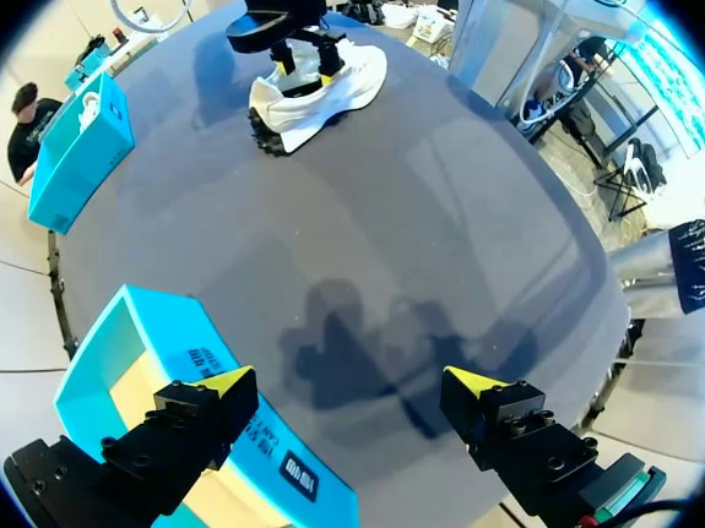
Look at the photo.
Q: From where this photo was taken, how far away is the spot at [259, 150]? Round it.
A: 37 centimeters.
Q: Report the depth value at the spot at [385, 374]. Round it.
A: 30 centimeters.
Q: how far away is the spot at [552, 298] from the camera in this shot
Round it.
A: 33 centimeters.
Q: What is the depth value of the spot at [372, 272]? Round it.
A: 33 centimeters.
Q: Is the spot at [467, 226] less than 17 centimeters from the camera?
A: No.
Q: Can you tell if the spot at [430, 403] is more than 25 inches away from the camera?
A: No.
